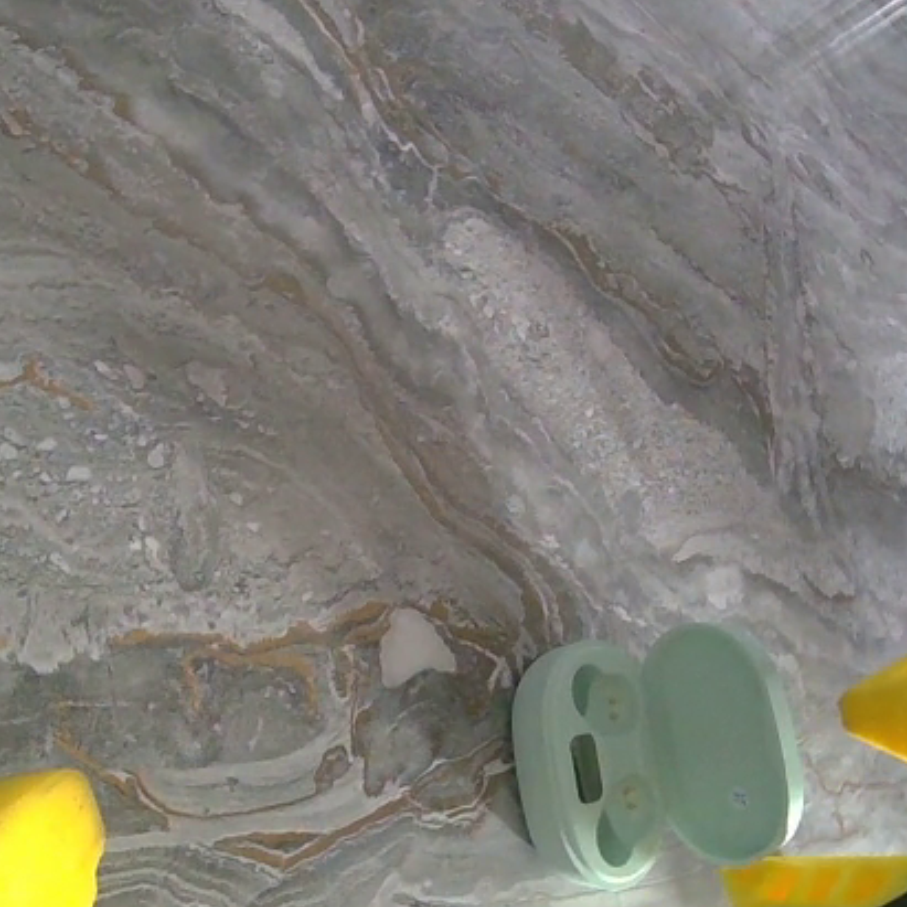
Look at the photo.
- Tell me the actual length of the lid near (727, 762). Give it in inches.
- Maybe 2.2 in.
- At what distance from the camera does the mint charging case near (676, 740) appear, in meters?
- Depth: 0.219 m.
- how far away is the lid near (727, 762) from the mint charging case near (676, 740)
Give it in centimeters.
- ~1.5 cm
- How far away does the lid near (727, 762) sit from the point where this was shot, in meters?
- Maybe 0.208 m.
